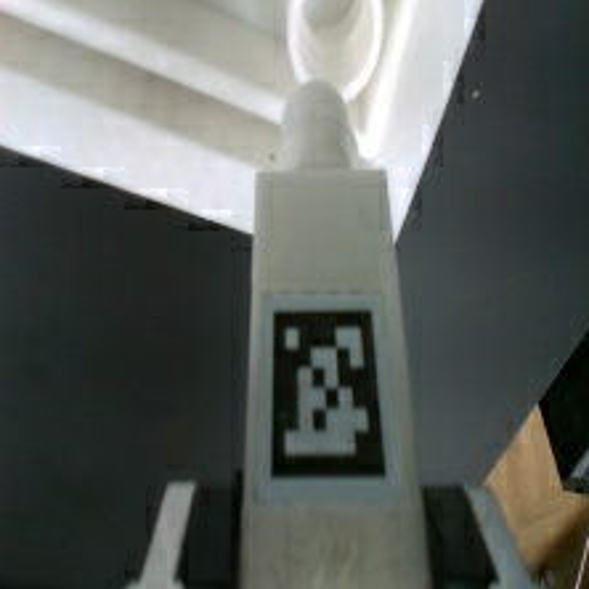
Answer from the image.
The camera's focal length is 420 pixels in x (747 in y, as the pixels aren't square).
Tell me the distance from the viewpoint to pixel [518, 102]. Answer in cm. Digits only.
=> 19.0
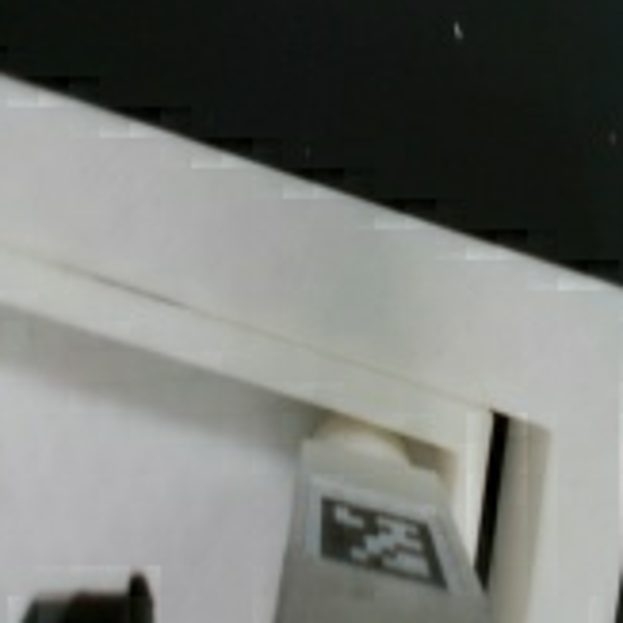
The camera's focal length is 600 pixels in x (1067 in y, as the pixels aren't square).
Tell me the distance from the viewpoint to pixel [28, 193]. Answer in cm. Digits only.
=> 13.1
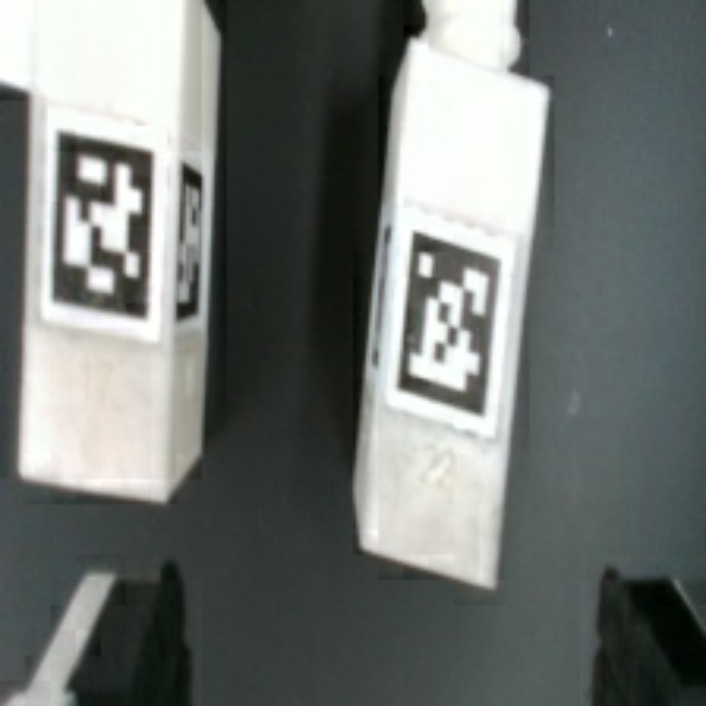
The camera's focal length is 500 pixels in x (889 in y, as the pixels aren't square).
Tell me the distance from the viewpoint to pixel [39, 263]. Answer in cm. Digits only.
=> 10.0
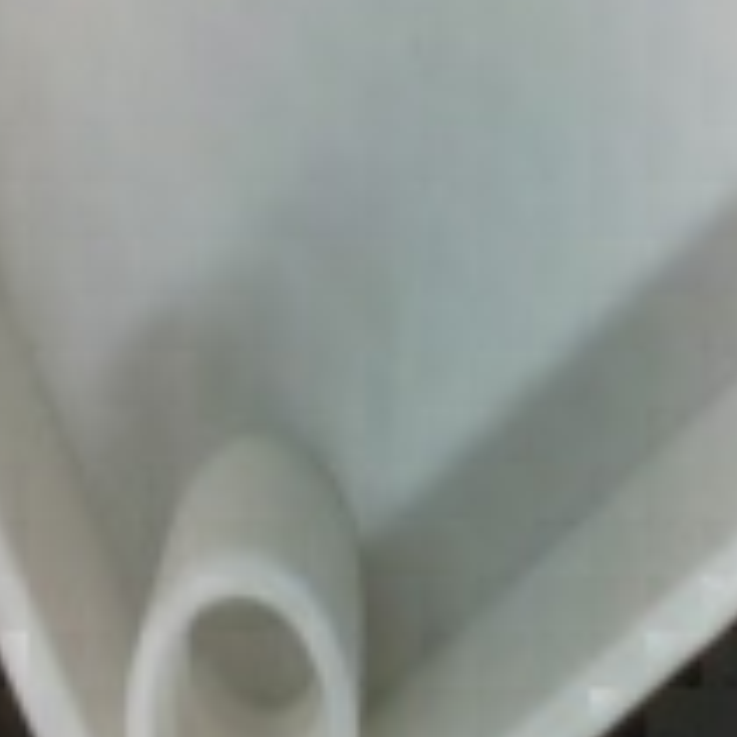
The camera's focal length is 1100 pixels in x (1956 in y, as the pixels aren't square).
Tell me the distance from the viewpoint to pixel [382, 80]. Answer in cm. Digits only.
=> 16.5
